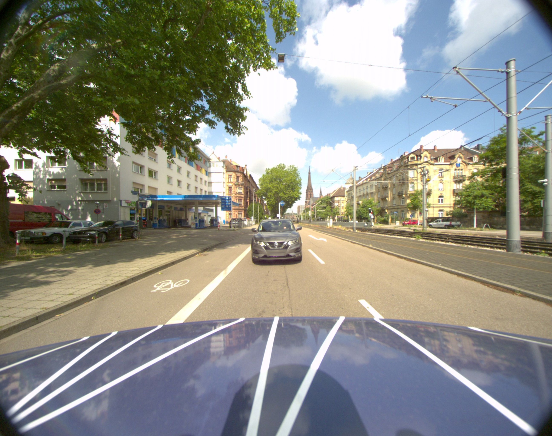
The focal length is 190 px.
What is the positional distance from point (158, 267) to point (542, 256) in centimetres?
1455

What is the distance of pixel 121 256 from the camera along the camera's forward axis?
27.9ft

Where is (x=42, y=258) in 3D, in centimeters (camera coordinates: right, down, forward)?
(-923, 149, 764)

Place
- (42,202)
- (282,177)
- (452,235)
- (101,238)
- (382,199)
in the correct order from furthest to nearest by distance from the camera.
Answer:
(382,199) → (282,177) → (42,202) → (452,235) → (101,238)

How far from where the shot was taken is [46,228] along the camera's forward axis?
12.3 meters

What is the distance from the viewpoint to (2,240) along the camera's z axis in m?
8.24

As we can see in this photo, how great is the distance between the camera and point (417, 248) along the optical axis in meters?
9.28

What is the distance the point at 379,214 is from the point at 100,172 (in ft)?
234

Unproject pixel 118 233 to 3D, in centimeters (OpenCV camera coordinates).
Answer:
(-1049, 91, 1287)

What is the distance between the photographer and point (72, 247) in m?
10.4

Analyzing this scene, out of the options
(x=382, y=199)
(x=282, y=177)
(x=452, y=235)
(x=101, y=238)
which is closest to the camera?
(x=101, y=238)

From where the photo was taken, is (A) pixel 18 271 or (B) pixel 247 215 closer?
(A) pixel 18 271

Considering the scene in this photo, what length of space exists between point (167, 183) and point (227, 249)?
2939cm

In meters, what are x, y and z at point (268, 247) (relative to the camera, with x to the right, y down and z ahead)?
(-0.28, 0.88, 6.19)

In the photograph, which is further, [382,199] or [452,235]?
[382,199]

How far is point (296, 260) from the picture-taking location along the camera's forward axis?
21.9ft

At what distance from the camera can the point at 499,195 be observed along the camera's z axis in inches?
1126

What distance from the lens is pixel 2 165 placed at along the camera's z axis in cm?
808

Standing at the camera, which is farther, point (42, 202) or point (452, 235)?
point (42, 202)

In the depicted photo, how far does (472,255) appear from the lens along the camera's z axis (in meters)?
7.73

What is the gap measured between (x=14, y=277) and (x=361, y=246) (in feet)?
41.4

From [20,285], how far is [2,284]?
1.50 ft

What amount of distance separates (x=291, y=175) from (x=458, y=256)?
58.2m
